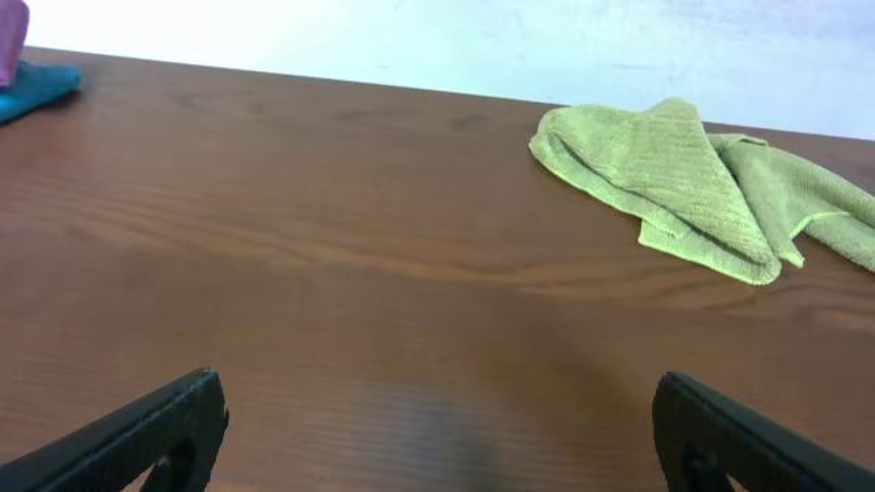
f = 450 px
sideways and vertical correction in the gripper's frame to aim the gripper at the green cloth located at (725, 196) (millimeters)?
232 right, 40 down

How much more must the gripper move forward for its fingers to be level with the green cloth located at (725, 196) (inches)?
10.5

